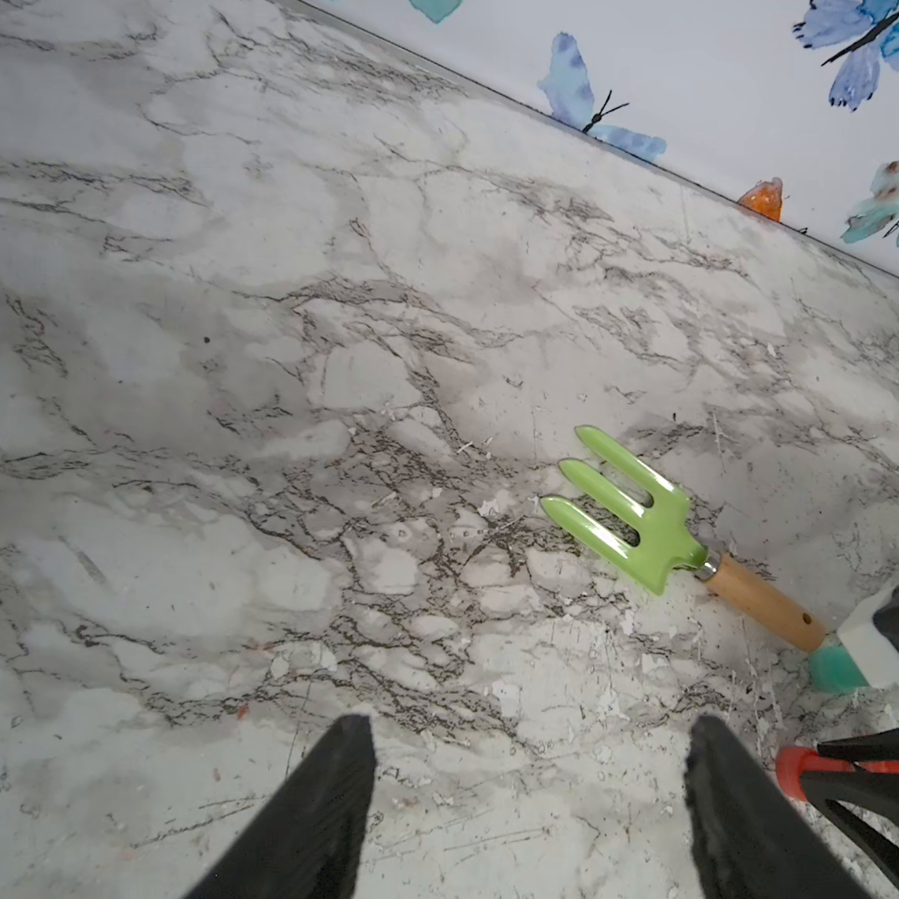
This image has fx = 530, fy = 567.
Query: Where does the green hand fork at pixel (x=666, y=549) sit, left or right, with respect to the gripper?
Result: Looks like right.
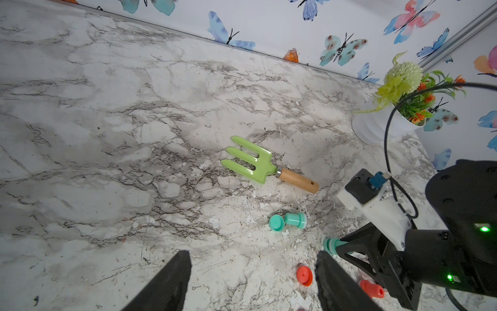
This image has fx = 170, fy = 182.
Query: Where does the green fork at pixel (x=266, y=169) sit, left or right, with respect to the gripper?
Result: Looks like right.
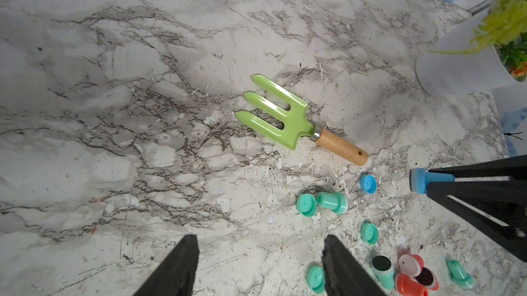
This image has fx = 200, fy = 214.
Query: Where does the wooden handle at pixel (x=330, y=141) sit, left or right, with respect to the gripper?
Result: Looks like right.
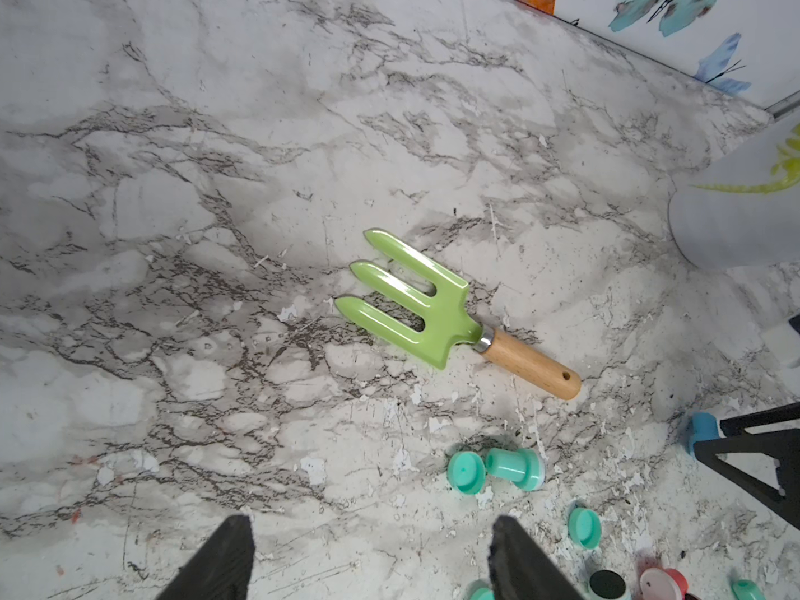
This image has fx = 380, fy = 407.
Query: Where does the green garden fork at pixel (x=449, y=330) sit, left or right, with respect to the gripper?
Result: Looks like right.
